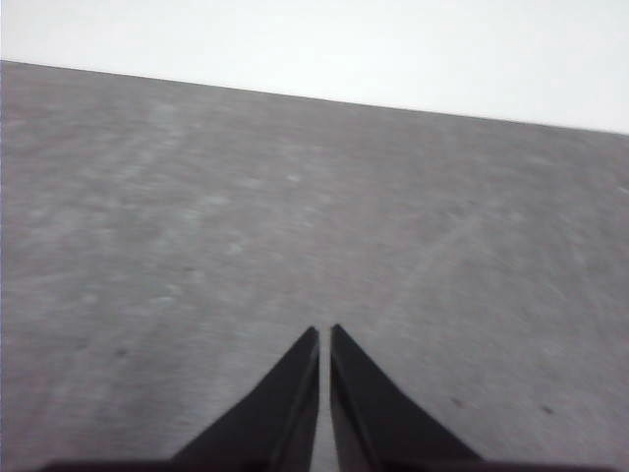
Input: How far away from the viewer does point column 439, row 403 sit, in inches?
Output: 9.9 in.
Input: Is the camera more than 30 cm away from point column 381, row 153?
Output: Yes.
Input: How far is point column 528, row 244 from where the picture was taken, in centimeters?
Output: 39.8 cm.
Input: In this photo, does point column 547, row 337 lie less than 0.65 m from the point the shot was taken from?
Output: Yes.
